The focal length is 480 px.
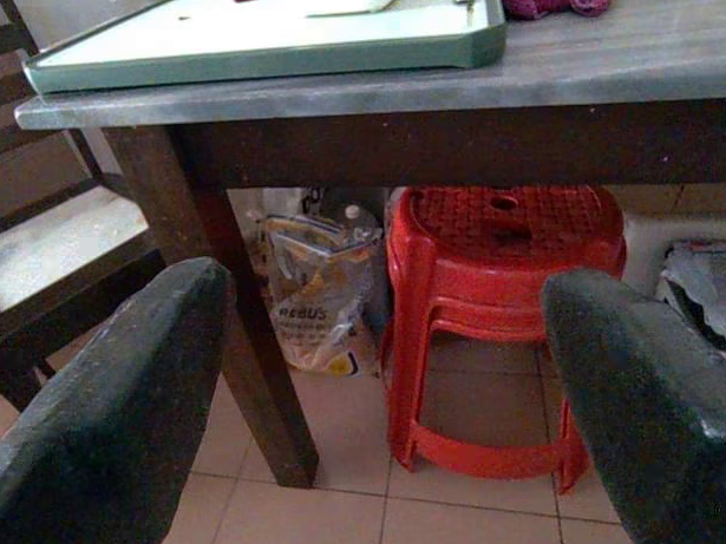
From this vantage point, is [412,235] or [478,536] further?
[478,536]

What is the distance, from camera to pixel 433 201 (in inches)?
25.69

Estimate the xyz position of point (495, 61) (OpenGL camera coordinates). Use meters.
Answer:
(0.085, 0.136, -0.307)

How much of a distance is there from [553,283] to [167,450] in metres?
0.078

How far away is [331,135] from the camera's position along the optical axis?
364mm

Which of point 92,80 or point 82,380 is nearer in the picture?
point 82,380

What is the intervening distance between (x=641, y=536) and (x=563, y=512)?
0.823 metres

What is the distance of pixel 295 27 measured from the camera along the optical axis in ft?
1.185

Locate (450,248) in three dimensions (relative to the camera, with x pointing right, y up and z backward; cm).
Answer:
(10.3, 2.8, -56.6)

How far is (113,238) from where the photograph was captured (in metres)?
0.779

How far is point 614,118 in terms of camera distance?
315 millimetres

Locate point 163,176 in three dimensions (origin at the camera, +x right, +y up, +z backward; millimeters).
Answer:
(-175, 84, -419)

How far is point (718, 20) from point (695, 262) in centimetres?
56.6

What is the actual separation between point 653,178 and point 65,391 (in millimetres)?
385

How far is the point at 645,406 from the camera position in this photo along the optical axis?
0.068 meters

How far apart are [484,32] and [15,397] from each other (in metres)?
0.745

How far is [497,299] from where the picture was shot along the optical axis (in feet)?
1.797

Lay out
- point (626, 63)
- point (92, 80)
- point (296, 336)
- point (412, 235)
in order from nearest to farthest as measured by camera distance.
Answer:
point (626, 63) < point (92, 80) < point (412, 235) < point (296, 336)

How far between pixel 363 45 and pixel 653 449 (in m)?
0.297

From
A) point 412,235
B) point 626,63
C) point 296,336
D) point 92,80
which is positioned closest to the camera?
point 626,63

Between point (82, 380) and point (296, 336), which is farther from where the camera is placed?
point (296, 336)

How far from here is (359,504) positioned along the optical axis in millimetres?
816

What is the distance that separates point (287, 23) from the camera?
37.5 centimetres
